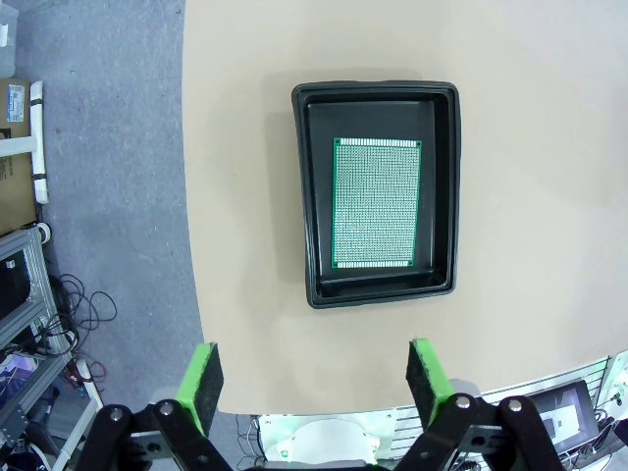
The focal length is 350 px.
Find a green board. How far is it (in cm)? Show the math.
Position in the image: (376, 171)
Opposite edges: (375, 267), (377, 139)
Apparent size = sqrt((377 - 375)^2 + (267 - 139)^2) = 128 px
Actual size: about 11.8 cm
Distance from the camera = focal length * actual size / apparent size = 350 * 11.8 / 128 = 32.3 cm
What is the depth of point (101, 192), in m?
1.130
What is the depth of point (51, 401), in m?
1.348
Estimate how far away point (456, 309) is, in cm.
35.6
